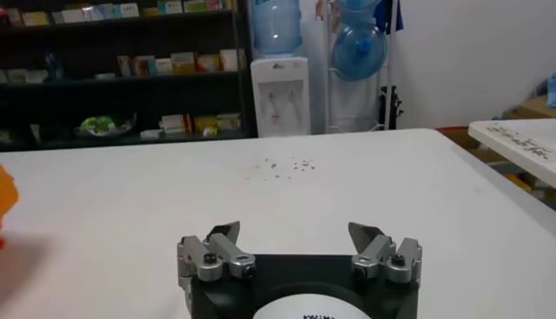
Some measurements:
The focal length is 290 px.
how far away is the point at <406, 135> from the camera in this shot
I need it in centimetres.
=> In this image, the depth of the point at <406, 135> is roughly 57.0 cm.
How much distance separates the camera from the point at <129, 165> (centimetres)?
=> The point at <129, 165> has a depth from the camera of 55.0 cm.
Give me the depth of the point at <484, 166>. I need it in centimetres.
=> From the look of it, the point at <484, 166> is 43.2 cm from the camera.
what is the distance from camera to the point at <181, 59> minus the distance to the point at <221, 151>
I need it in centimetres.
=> In this image, the point at <181, 59> is behind the point at <221, 151> by roughly 115.1 cm.
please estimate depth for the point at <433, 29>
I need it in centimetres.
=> The point at <433, 29> sits 167.1 cm from the camera.
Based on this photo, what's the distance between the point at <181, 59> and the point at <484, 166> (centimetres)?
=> The direct distance between the point at <181, 59> and the point at <484, 166> works out to 171.3 cm.
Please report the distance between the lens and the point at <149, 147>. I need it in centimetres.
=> The scene depth at the point at <149, 147> is 63.0 cm.
